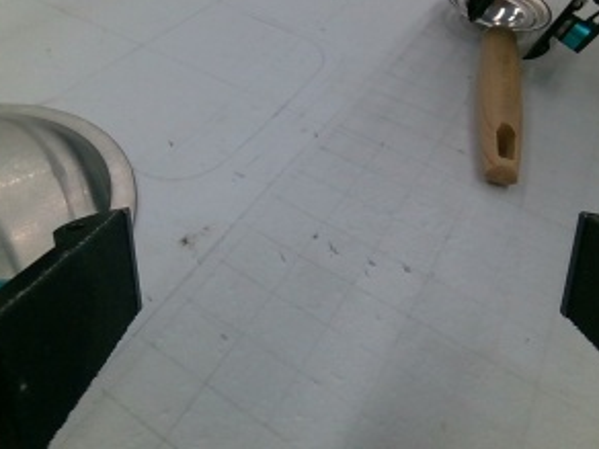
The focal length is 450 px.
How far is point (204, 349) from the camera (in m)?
0.152
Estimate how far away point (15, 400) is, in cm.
6.0
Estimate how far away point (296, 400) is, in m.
0.143
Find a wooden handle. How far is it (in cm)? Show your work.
Position in the image: (499, 99)
Edges: (478, 106), (522, 106)
Apparent span = 522 - 478 = 44 px
True span ≈ 2.2 cm
Depth = focal length × true span / apparent span = 450 × 2.2 / 44 = 22.5 cm
